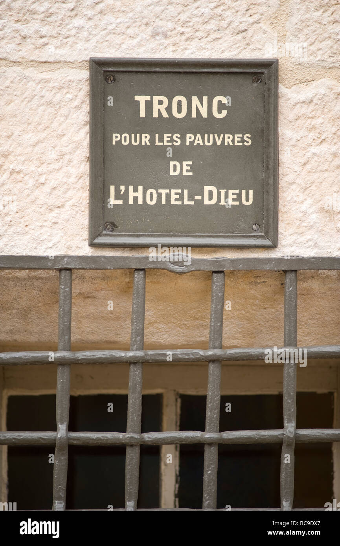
Is it the dark window opening located at (83, 460) or the vertical iron bar located at (214, 391) that's farther from the camera?

It's the dark window opening.

The sign frame — depth (millimetres)?

I'd estimate 776mm.

What distance is the spot at (251, 222) from the camera at (millimetres)?

I'd estimate 784mm.

please estimate depth for the spot at (42, 15)
In millimetres, please.

Close to 777mm.

